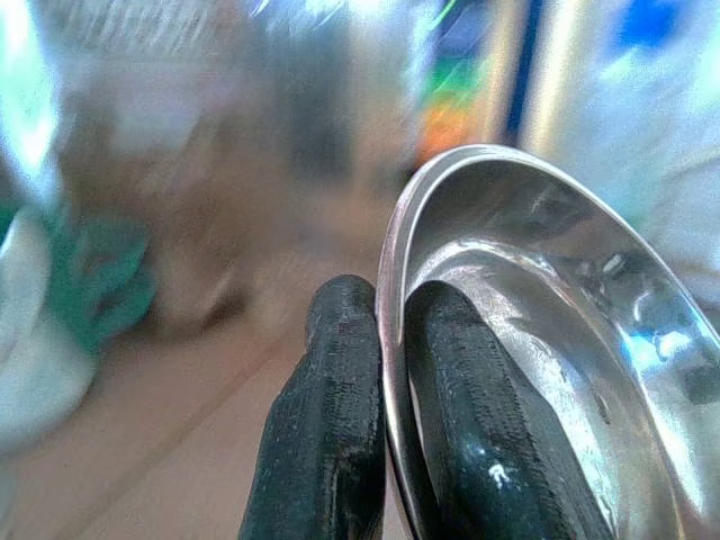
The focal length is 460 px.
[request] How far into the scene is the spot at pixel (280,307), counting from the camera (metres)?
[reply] 0.280 m
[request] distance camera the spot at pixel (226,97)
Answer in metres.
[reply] 0.231 m
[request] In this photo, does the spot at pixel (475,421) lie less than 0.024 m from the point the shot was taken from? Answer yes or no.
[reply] no
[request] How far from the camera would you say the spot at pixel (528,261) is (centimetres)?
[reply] 17.6 cm
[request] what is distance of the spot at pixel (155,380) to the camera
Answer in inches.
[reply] 9.7 in
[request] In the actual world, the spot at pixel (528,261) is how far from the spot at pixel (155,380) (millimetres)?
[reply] 202 mm
